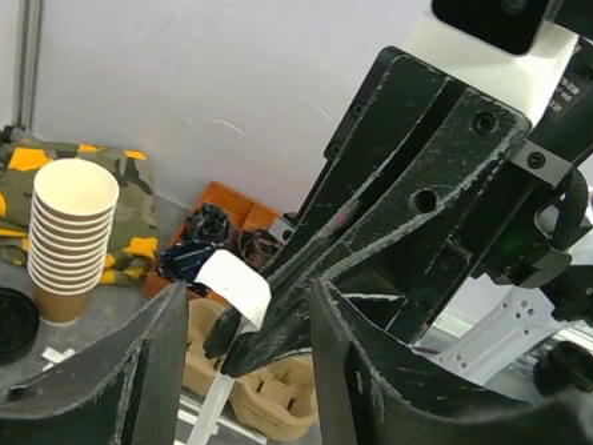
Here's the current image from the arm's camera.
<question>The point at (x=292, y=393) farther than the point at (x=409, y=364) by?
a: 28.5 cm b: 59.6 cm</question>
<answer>b</answer>
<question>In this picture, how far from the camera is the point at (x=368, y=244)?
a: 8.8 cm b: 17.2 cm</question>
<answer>b</answer>
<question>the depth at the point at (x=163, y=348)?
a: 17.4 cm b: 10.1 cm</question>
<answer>b</answer>
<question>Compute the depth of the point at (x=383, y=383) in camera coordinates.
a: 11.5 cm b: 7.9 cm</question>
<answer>b</answer>
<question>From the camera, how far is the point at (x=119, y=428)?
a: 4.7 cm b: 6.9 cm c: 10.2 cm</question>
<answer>b</answer>
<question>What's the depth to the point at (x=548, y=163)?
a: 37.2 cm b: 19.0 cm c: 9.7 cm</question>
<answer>b</answer>
